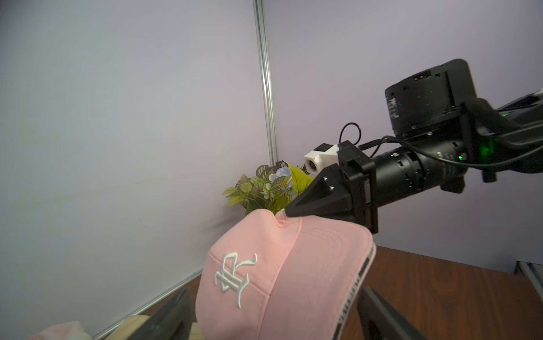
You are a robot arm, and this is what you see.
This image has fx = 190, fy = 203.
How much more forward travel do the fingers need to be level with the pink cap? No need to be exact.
Approx. 3 centimetres

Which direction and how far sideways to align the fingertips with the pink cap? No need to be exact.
Right: 1 centimetre

